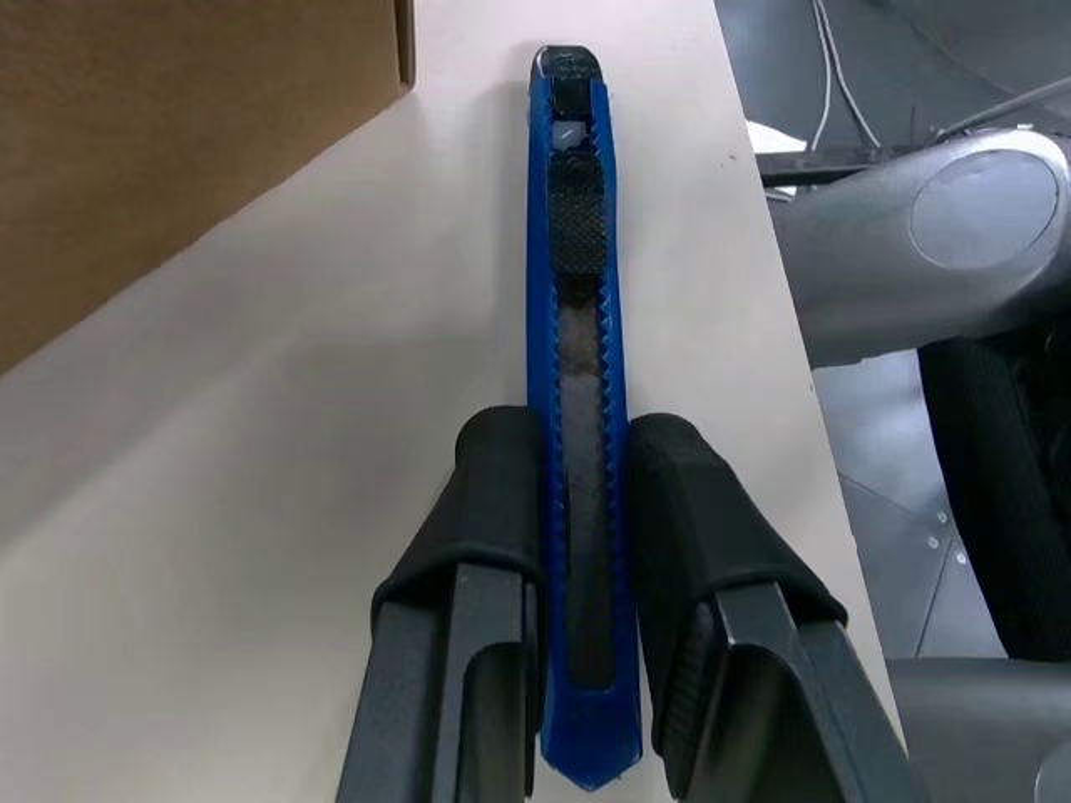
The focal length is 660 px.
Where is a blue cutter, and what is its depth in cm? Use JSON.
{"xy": [593, 743], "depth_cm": 8.1}
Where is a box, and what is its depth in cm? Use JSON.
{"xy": [154, 116], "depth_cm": 9.1}
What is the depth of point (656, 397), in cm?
11.8
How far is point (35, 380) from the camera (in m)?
0.115
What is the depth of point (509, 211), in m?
0.128
